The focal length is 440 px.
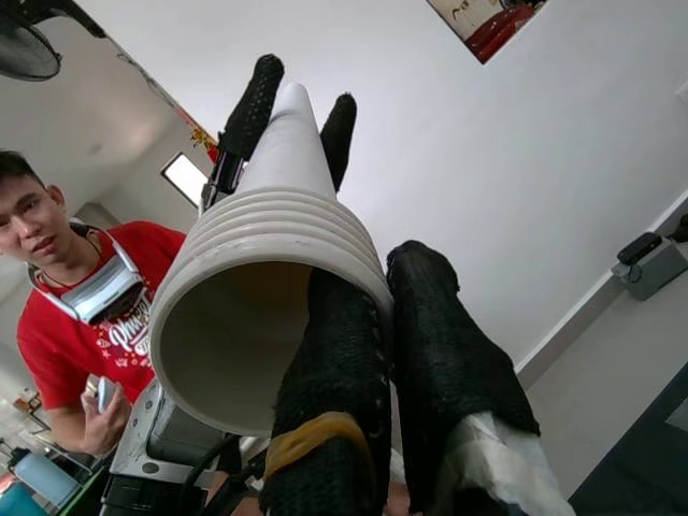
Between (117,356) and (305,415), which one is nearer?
(305,415)

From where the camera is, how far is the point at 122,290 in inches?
37.19

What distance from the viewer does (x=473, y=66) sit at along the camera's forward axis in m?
1.232

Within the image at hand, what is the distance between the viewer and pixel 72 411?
1.009 meters

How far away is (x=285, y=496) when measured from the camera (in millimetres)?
64

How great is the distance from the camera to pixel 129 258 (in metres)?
0.966

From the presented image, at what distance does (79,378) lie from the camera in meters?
1.009

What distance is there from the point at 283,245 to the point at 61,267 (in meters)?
1.022

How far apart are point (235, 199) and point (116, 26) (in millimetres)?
1367

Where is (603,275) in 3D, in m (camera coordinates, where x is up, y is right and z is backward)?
(-0.072, 0.809, -1.359)

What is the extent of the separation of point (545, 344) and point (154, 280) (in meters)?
1.153

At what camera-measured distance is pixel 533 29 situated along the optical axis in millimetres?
1233

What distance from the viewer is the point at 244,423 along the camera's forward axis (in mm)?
92

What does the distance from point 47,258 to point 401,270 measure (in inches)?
39.27

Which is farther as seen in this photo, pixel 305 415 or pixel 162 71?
pixel 162 71

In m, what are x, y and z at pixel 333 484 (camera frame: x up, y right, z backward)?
(-0.034, -0.002, -0.063)

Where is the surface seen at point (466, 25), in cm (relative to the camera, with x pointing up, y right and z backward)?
(66.1, 34.6, -125.1)

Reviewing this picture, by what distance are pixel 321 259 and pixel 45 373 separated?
1.172 meters

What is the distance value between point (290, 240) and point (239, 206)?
1.8cm

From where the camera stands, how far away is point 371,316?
0.069 meters

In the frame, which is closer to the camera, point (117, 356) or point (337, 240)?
point (337, 240)
